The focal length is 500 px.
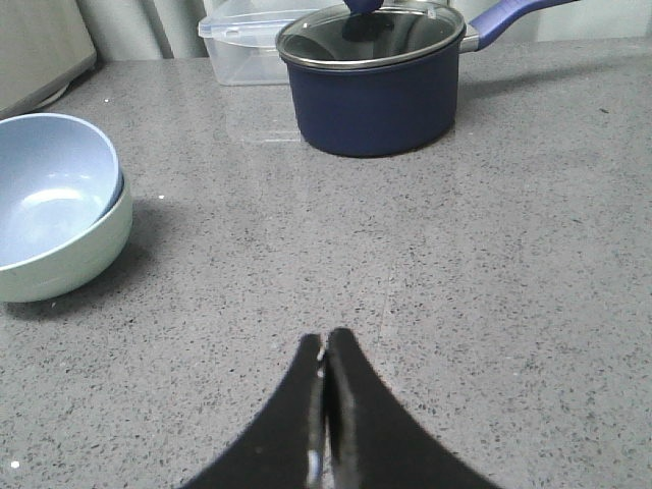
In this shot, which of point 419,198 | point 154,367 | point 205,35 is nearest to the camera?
point 154,367

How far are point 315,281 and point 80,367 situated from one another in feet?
0.505

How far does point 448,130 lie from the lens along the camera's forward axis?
477 millimetres

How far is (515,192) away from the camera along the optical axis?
0.389m

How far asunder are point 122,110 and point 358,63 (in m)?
0.351

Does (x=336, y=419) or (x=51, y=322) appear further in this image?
(x=51, y=322)

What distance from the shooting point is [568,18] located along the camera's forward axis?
0.605 m

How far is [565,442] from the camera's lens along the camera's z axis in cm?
23.6

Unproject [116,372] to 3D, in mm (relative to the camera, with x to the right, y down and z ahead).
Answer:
(-123, 84, 302)

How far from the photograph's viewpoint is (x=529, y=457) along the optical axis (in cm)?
23.3

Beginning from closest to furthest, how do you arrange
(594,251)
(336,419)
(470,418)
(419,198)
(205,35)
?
(336,419)
(470,418)
(594,251)
(419,198)
(205,35)

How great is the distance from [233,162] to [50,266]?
0.207 metres

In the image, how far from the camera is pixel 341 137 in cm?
44.7

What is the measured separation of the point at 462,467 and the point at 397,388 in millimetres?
213

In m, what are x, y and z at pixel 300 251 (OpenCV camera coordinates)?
(-0.017, 0.014, 0.367)

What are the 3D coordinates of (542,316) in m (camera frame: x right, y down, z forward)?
(0.128, 0.049, 0.294)

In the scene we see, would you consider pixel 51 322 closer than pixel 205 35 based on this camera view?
Yes

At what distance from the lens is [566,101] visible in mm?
492

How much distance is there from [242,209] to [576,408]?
277 mm

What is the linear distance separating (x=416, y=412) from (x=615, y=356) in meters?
0.111

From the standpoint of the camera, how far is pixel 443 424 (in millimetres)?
250

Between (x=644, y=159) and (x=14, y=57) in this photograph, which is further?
(x=14, y=57)

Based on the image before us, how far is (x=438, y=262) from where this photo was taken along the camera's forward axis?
13.37 inches
